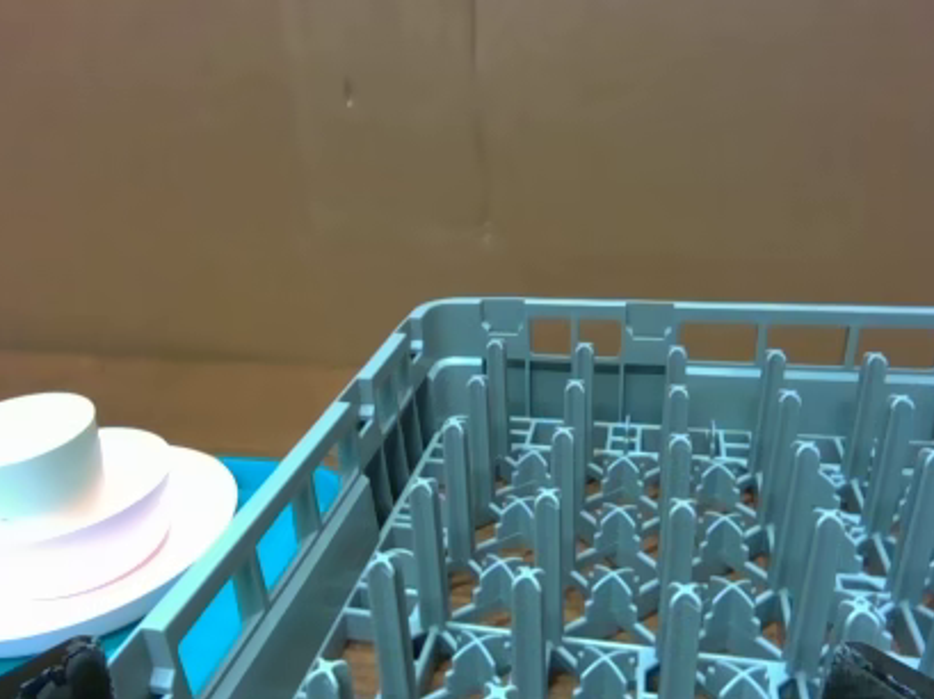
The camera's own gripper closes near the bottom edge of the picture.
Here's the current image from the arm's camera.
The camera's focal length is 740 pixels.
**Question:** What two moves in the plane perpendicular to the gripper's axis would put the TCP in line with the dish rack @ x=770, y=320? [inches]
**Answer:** You'd move 7.5 inches to the right and 2.8 inches down.

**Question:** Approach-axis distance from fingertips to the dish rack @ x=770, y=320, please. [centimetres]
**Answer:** Approximately 37.5 centimetres.

